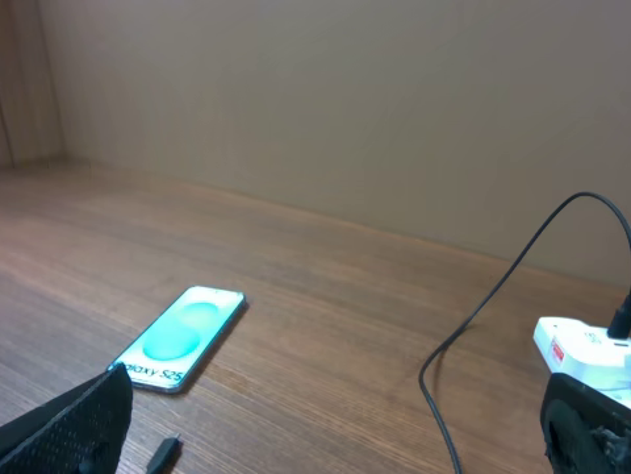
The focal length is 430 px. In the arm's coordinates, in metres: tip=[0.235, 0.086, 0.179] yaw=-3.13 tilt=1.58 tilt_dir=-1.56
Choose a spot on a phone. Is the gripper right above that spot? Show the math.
Phone: at (162, 357)
Spot straight below the gripper: below the picture
Gap right in the picture ≈ -0.140 m
Gap up in the picture ≈ 0.219 m
Picture right, in the arm's axes = (cos(yaw), sin(yaw)) = (cos(-3.13), sin(-3.13)) = (-1.000, -0.012)
Picture up, in the arm's axes = (-sin(yaw), cos(yaw)) = (0.012, -1.000)
Move = gap right × picture right + gap up × picture up = -0.140 × (-1.000, -0.012) + 0.219 × (0.012, -1.000) = (0.143, -0.217) m
Target = tip + move = (0.235, 0.086) + (0.143, -0.217) = (0.378, -0.131) m
Distance to move = √(0.143² + (-0.217)²) = 0.260 m
Lined up (within 0.02 m)? 0.260 ≥ 0.02, so no
